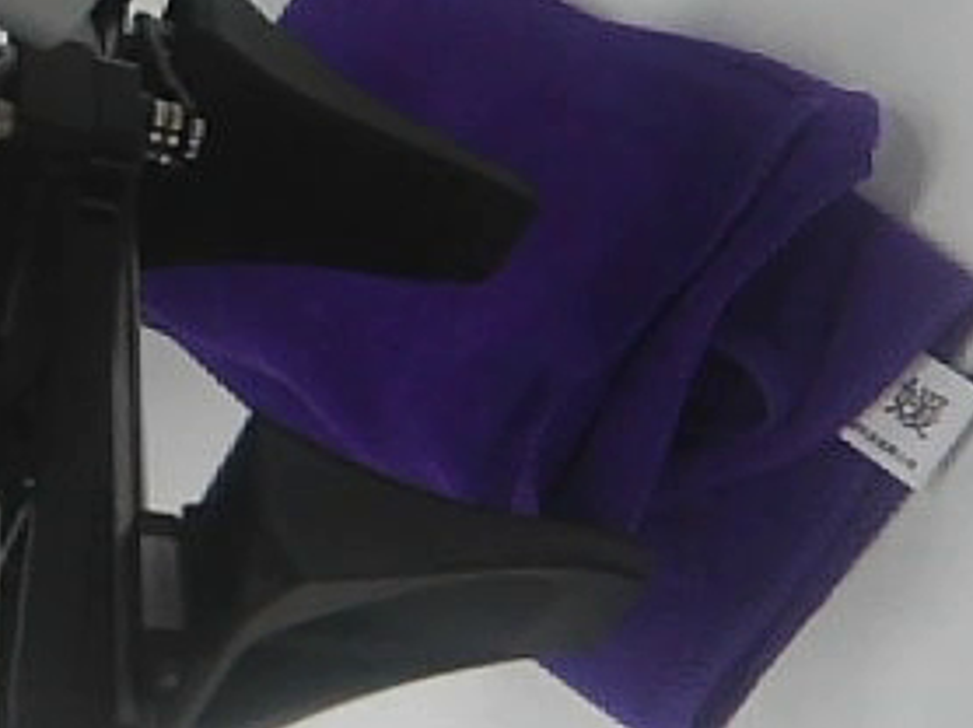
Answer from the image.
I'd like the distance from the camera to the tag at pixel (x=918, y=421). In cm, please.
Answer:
In this image, the depth of the tag at pixel (x=918, y=421) is roughly 36.2 centimeters.
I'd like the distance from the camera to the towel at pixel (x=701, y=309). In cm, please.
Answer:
In this image, the depth of the towel at pixel (x=701, y=309) is roughly 36.6 centimeters.
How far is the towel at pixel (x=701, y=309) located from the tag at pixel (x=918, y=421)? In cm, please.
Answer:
The distance separating the towel at pixel (x=701, y=309) and the tag at pixel (x=918, y=421) is roughly 5.0 centimeters.
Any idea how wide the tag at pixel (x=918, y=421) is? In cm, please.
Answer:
The true width of the tag at pixel (x=918, y=421) is 1.8 centimeters.
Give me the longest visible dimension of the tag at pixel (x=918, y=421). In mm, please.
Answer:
Lengthwise, the tag at pixel (x=918, y=421) comes in at around 25 millimeters.
